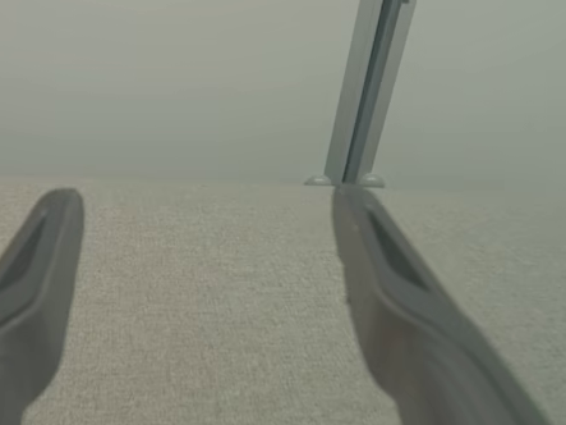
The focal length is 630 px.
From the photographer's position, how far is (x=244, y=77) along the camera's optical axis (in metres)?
0.721

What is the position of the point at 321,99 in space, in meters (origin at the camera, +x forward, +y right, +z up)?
(0.763, 0.046, 0.138)

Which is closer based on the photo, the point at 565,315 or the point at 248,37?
the point at 565,315

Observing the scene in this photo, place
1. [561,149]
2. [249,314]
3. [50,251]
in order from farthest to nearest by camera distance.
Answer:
[561,149]
[249,314]
[50,251]

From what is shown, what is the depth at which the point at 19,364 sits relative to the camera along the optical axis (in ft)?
0.248

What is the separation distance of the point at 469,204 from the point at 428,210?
4.8cm

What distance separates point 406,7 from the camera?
741 mm

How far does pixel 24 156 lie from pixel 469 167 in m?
0.576

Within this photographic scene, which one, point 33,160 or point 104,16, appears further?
point 33,160

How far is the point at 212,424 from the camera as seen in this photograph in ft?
0.853

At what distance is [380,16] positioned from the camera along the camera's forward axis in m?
0.744

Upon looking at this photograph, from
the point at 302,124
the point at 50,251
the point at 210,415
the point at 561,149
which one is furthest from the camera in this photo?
the point at 561,149

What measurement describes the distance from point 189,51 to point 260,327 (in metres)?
0.449

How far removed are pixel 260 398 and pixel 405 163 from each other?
61.8cm

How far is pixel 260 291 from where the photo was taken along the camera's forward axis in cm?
34.5

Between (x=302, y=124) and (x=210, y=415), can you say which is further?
(x=302, y=124)

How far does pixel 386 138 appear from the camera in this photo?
0.828m

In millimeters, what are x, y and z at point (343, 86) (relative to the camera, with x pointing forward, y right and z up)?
(763, 72, 153)

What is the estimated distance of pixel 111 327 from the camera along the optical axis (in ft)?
0.983

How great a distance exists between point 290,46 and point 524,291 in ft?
1.391

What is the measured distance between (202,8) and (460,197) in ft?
1.131

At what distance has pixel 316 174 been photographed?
2.665 feet

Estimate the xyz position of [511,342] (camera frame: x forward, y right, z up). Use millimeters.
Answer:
(343, 117, -66)
